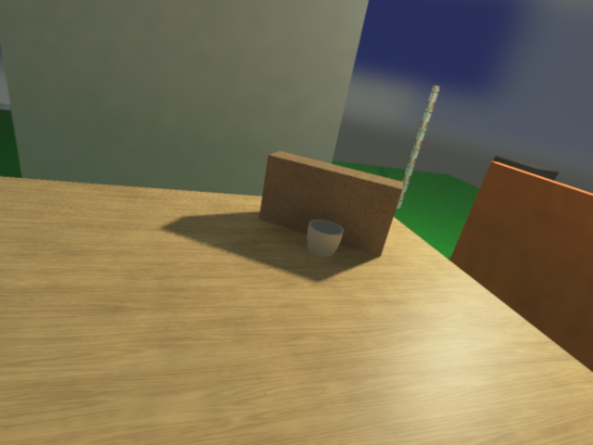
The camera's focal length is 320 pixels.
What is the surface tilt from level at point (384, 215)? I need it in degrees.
90 degrees.

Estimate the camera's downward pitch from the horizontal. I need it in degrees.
23 degrees.

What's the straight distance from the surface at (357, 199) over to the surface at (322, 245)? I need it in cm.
9 centimetres.

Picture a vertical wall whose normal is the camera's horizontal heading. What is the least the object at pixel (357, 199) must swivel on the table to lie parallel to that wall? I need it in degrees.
19 degrees.

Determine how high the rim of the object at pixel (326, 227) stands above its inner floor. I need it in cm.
4 centimetres.

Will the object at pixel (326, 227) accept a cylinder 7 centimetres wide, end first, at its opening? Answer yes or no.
No.

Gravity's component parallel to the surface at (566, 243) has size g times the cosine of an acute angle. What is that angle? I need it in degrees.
0 degrees.

